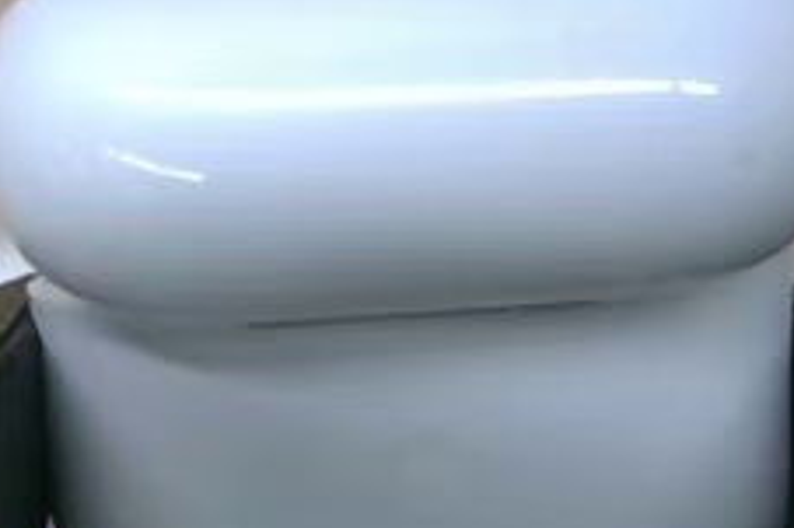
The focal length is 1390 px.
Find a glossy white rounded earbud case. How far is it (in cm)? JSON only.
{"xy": [403, 236], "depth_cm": 7.5}
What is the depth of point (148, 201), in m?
0.074
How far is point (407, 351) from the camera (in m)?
0.083
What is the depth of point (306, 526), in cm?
8.6
